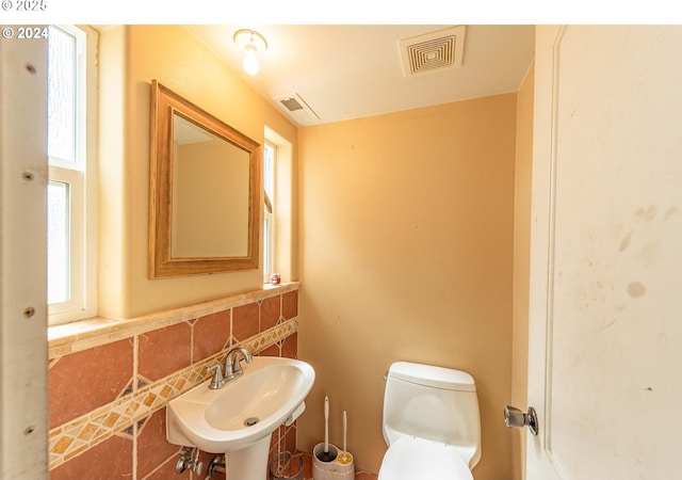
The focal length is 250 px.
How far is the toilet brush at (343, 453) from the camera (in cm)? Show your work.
Opposite edges: (346, 411), (339, 467)
Actual span across the line of sight ≈ 32.3 cm
Span in pixels = √((346 - 339)² + (467 - 411)²) = 56 px
Distance from the camera = focal length · actual span / span in pixels = 250 · 32.3 / 56 = 144.2 cm
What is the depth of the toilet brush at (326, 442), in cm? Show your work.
Opposite edges: (327, 396), (322, 461)
Actual span across the line of sight ≈ 38.2 cm
Span in pixels = √((327 - 322)² + (461 - 396)²) = 65 px
Distance from the camera = focal length · actual span / span in pixels = 250 · 38.2 / 65 = 146.9 cm
